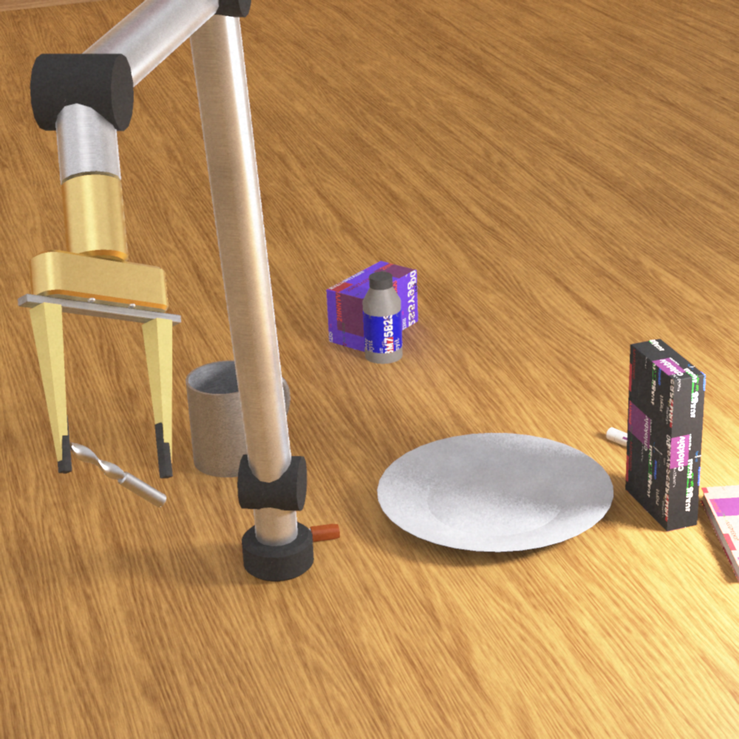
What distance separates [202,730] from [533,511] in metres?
0.472

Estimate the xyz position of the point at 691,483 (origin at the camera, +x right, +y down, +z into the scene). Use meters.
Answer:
(0.332, 0.118, 1.650)

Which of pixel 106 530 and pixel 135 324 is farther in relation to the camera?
pixel 135 324

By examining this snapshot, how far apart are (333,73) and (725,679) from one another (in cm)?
212.9

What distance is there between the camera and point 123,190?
271.5 centimetres

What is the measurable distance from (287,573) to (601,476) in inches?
14.64

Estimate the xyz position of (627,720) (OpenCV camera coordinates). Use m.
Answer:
(0.224, 0.305, 1.393)

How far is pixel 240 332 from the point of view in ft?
4.827

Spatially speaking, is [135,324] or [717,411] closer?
[717,411]

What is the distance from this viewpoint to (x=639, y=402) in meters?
1.674

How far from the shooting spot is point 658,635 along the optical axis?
150.3cm

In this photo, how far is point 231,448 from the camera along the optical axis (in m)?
1.792

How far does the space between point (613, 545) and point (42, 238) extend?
1.226 meters

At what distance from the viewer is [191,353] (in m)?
2.111

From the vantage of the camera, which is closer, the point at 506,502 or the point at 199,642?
the point at 199,642

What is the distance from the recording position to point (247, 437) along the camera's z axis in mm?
1551

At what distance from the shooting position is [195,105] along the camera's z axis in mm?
3159
